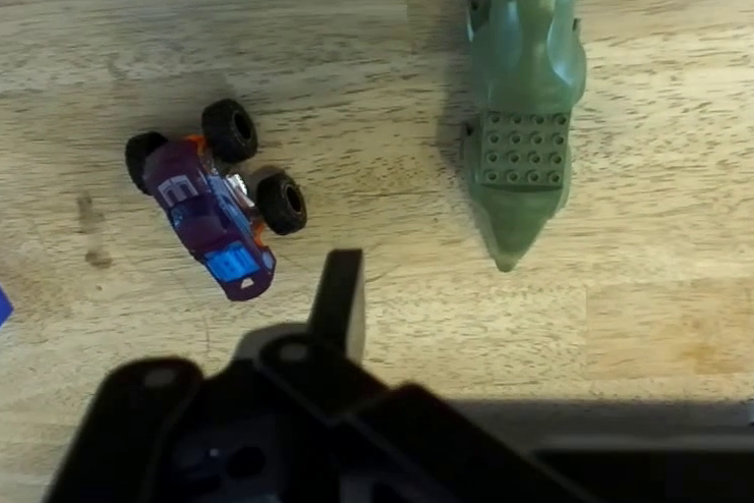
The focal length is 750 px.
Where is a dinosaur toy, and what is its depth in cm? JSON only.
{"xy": [529, 47], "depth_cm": 25.4}
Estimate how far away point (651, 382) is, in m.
0.402
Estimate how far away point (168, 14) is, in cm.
31.0
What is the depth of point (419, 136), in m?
0.333
